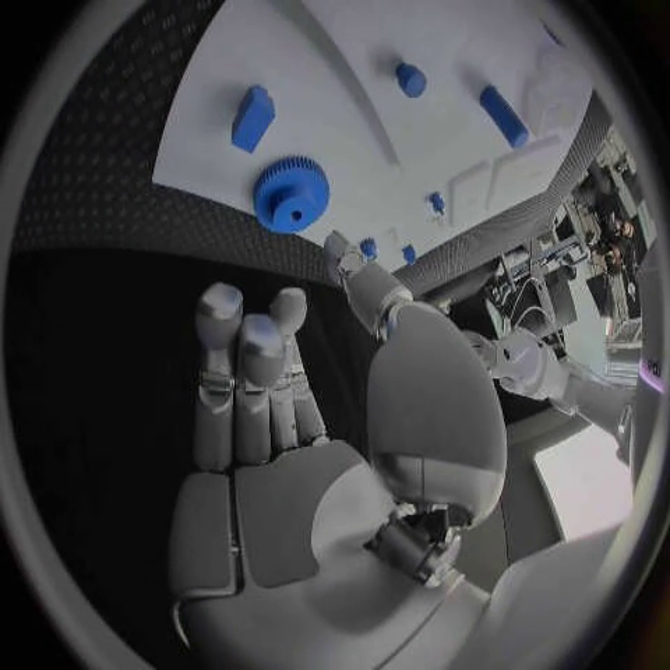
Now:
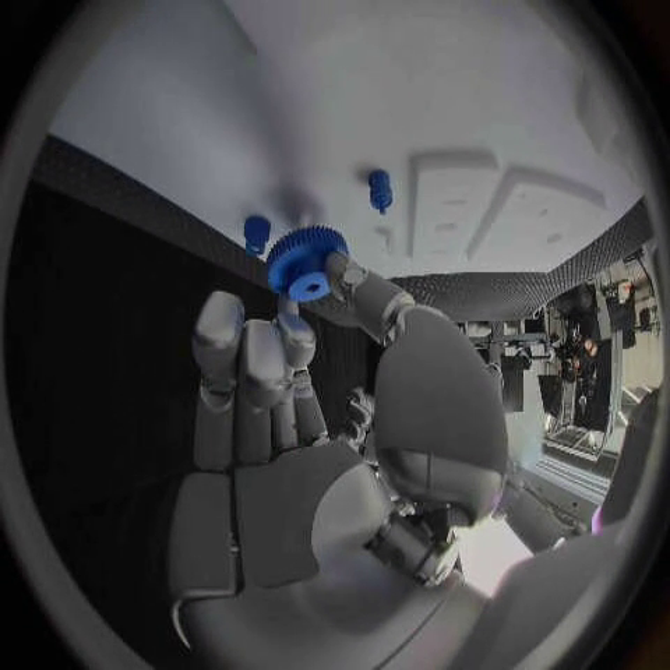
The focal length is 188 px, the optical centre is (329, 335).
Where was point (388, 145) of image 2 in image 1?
[439, 181]
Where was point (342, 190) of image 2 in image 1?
[417, 208]
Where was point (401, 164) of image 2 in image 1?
[444, 186]
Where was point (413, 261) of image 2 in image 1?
[454, 227]
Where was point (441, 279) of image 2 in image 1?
[474, 230]
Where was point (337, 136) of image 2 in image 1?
[417, 186]
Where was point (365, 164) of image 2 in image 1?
[428, 192]
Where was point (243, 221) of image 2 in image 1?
[358, 242]
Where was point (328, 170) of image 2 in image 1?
[411, 201]
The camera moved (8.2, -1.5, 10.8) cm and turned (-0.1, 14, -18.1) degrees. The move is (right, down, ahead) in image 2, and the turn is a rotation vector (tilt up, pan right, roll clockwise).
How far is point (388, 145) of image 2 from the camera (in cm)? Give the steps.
In image 1: (439, 181)
Lens distortion: too large to triangulate
Depth by eye: about 7.8 cm
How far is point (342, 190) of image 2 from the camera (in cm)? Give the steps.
In image 1: (417, 208)
Lens distortion: too large to triangulate
Depth by eye: about 11.2 cm
